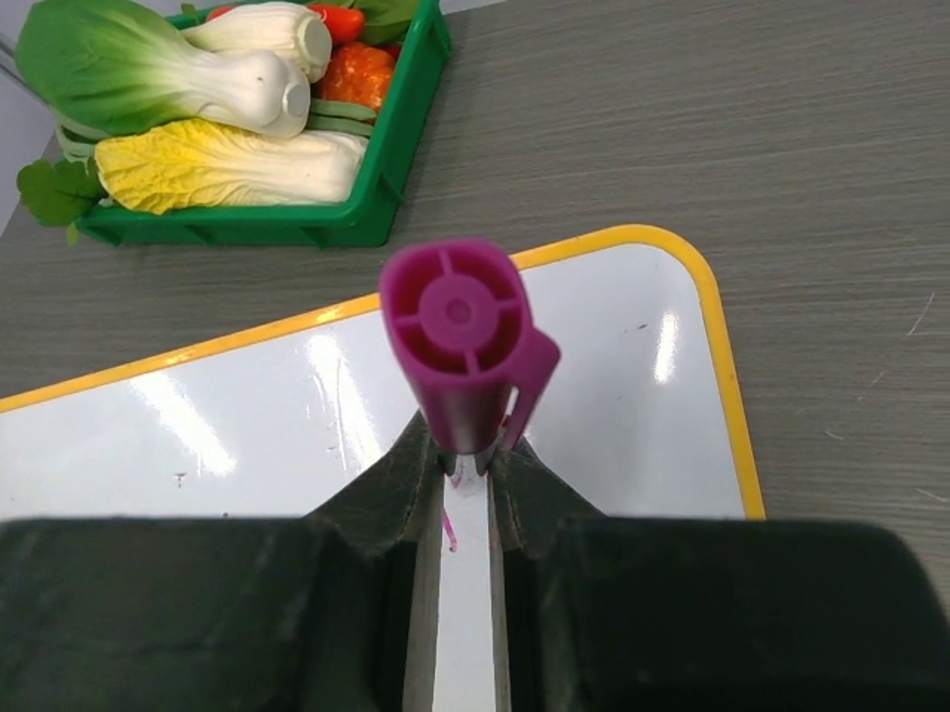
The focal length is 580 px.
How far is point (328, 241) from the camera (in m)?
0.449
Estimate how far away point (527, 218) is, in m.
0.412
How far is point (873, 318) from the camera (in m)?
0.308
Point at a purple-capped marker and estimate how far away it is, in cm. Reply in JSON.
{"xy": [466, 341], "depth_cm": 5.5}
